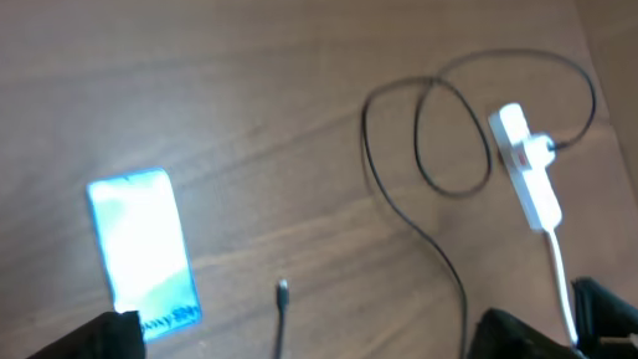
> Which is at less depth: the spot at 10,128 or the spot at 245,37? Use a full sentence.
Between the spot at 10,128 and the spot at 245,37, the one that comes first in depth is the spot at 10,128.
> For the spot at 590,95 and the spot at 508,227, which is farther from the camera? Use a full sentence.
As for the spot at 590,95 and the spot at 508,227, the farther away is the spot at 590,95.
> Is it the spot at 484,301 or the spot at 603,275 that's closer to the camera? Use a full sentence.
Looking at the spot at 484,301 and the spot at 603,275, the camera sits closer to the spot at 484,301.
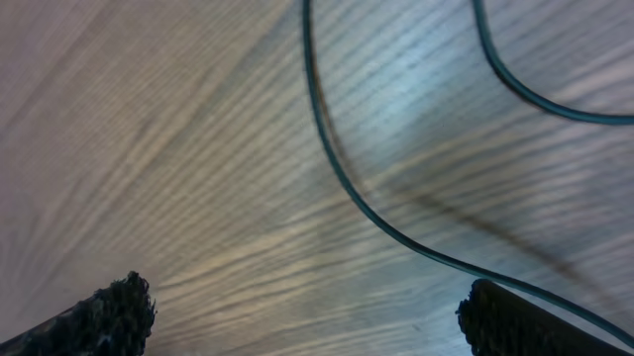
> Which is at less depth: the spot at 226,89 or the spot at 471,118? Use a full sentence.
Between the spot at 226,89 and the spot at 471,118, the one that comes first in depth is the spot at 471,118.
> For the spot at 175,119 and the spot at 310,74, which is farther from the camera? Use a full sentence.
As for the spot at 175,119 and the spot at 310,74, the farther away is the spot at 175,119.
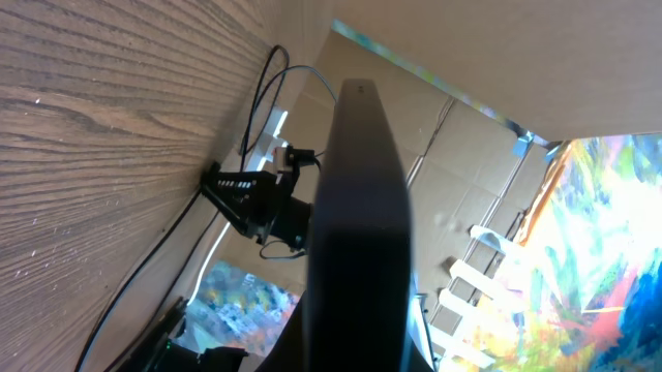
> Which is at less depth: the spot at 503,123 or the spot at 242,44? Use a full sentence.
Between the spot at 503,123 and the spot at 242,44, the one that comes first in depth is the spot at 242,44.
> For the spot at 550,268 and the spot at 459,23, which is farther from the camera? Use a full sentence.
As for the spot at 550,268 and the spot at 459,23, the farther away is the spot at 550,268.
